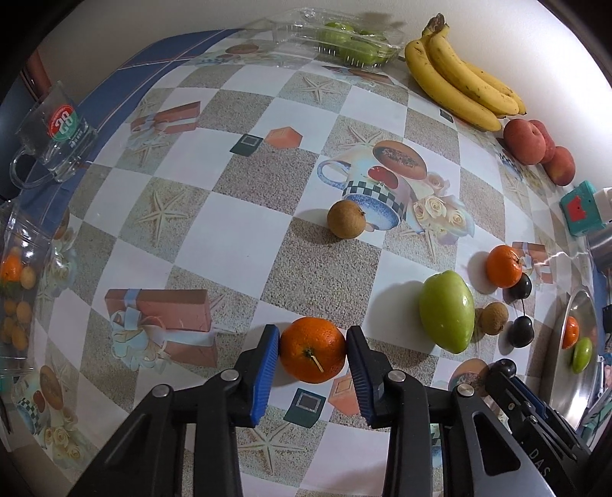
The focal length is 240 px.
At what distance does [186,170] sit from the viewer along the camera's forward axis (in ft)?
0.524

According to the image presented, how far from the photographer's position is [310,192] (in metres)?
0.163

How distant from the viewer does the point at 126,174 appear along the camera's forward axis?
155mm

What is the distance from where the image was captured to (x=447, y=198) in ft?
0.574

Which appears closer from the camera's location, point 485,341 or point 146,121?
point 485,341

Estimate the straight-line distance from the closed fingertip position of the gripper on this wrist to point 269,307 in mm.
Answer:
29

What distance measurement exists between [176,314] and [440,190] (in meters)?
0.229

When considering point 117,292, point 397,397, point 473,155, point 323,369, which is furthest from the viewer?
point 473,155

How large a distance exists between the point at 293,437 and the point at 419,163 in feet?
0.778

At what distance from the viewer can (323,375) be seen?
112mm

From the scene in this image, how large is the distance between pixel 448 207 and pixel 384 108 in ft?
0.408

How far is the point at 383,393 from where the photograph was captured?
70 mm

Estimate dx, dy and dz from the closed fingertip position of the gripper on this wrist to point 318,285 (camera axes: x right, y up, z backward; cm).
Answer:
(0.6, 2.4, -1.6)

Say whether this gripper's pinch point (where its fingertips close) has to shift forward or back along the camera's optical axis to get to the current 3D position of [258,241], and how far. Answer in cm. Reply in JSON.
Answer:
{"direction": "forward", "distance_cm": 2.0}

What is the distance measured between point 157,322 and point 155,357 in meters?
0.024

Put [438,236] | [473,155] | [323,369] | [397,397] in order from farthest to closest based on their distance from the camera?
[473,155], [438,236], [323,369], [397,397]

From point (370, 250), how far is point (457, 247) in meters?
0.081

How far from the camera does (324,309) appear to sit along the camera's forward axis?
0.471ft

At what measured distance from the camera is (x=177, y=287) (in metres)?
0.138

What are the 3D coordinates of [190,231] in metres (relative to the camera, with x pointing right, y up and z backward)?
(-0.083, 0.027, -0.148)

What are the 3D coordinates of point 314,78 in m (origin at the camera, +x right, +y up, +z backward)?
(0.006, 0.212, -0.197)

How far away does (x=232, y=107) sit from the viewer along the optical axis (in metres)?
0.178

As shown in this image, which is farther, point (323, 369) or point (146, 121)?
point (146, 121)

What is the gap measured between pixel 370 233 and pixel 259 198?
3.21 inches

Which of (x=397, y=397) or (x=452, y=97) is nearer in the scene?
(x=397, y=397)

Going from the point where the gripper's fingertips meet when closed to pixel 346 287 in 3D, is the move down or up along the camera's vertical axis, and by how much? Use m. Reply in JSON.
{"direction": "up", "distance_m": 0.023}

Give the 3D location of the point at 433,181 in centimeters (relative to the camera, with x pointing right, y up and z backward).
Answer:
(11.0, 7.8, -17.7)
